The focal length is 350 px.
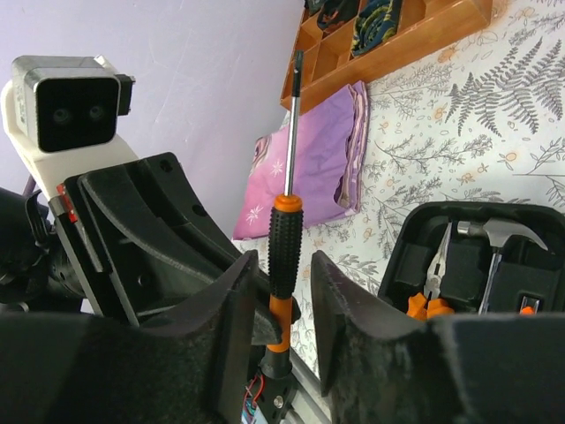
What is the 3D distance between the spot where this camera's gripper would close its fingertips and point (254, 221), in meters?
0.46

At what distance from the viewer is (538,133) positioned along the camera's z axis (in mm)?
303

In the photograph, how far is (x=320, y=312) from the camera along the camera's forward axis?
0.333 ft

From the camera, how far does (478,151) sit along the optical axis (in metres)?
0.34

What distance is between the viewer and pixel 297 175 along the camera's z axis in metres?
0.54

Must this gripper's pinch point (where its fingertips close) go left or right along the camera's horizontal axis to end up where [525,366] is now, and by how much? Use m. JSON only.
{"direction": "right", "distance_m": 0.022}

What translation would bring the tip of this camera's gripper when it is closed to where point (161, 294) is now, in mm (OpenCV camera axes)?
(-66, 23, 34)

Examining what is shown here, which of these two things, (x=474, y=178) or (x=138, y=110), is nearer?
(x=474, y=178)

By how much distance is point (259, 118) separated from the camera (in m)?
0.72

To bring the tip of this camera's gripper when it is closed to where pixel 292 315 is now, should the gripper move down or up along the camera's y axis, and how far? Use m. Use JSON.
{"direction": "down", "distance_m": 0.027}

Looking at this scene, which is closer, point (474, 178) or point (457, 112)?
point (474, 178)

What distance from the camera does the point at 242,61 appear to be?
67.4cm

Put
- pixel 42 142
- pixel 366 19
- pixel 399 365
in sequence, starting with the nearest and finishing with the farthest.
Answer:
pixel 399 365
pixel 42 142
pixel 366 19

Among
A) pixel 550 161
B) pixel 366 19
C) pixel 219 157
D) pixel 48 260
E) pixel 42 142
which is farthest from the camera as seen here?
pixel 219 157

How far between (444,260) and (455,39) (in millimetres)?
272

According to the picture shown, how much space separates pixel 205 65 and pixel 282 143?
21.0cm

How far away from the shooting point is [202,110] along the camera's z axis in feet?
2.18

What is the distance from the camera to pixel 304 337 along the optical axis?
45.6 centimetres

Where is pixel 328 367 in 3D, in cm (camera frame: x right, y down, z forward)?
(1.0, 3.7, 8.4)

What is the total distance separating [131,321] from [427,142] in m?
0.35

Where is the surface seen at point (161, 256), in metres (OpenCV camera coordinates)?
(-0.058, 0.019, 0.161)

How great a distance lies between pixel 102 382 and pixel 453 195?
37.2 centimetres

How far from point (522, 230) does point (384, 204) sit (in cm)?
16.9

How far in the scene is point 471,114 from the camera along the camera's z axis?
0.36m

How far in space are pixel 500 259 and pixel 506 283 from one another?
2.2 centimetres

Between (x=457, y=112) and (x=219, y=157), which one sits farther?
(x=219, y=157)

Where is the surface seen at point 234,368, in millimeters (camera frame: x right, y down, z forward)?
(-12, 36, 82)
